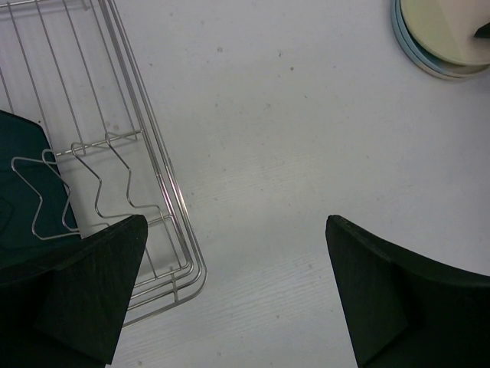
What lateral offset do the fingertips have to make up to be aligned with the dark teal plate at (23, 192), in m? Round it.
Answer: left 0.21 meters
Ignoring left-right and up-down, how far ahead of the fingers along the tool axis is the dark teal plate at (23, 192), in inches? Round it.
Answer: 4 inches
